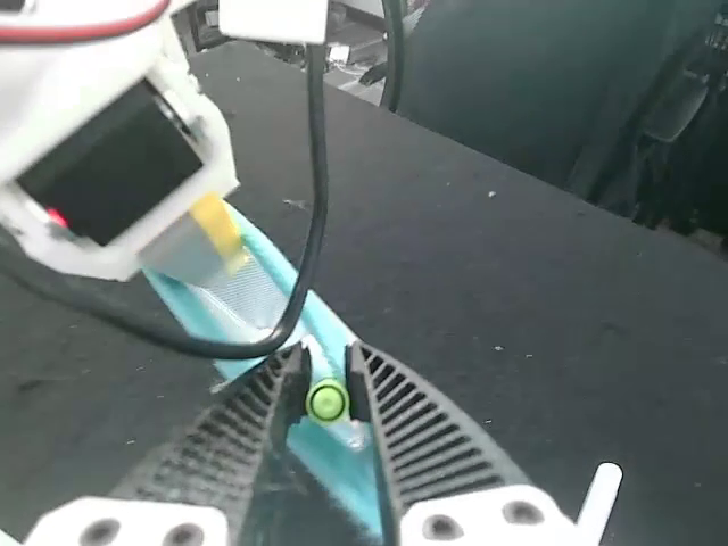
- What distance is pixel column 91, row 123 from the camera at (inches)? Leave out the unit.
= 3.7
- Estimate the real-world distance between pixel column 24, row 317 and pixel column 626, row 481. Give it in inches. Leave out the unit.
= 15.5
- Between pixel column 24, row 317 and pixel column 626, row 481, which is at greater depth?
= pixel column 24, row 317
